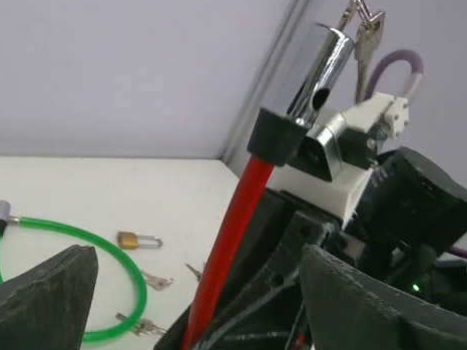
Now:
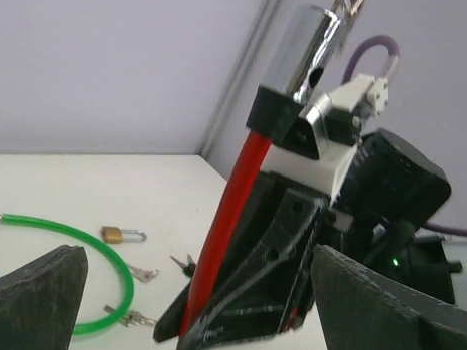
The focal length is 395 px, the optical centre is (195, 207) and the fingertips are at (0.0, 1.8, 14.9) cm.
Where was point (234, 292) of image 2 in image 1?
[235, 317]
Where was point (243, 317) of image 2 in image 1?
[245, 343]
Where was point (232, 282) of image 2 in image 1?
[235, 306]
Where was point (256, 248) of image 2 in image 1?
[260, 272]
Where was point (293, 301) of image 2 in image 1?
[299, 328]
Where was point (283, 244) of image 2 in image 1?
[289, 269]
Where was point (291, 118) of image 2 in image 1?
[293, 142]
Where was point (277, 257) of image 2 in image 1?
[282, 282]
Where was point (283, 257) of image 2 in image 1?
[288, 283]
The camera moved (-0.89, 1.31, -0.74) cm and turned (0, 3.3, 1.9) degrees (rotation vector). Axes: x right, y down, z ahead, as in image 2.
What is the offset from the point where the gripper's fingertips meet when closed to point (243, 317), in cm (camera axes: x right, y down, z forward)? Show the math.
In image 1: (245, 343)
Lens distortion: small
With the camera's turn undone = (245, 343) rotated by (0, -3.3, -1.9) degrees = (226, 341)
Disparity in y = 341 - 317 = 24 px
Pixels from centre = 341 - 207 = 134 px
Depth = (focal length * move down - pixels from centre * move ahead) / disparity = (395 * 1.31 - 134 * (-0.74)) / 24 = (517.45 - (-99.16)) / 24 = 616.61 / 24 = 25.7 cm
Right of the camera = (x - centre x) * depth / focal length = (243 - 195) * 25.7 / 395 = 3.1 cm
Down from the camera = (y - centre y) * depth / focal length = (317 - 207) * 25.7 / 395 = 7.2 cm
Offset = (right, down, depth) - fingertips = (3.1, 7.2, 25.7) - (0.0, 1.8, 14.9) = (3.1, 5.4, 10.8) cm
Would the fingertips close on that exact spot? no
